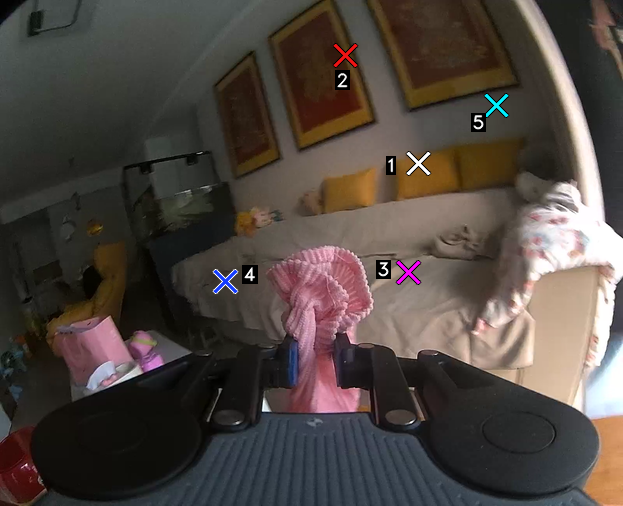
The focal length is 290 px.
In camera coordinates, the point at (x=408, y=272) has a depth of 3.8 ft.
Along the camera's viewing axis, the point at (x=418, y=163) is 4.9 ft out.
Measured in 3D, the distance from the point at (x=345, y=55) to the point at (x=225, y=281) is 5.8 ft.
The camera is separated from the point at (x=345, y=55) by 5.1 ft.
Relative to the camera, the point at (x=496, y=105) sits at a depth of 3.7 ft.
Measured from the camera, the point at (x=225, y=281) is 6.5 ft away.
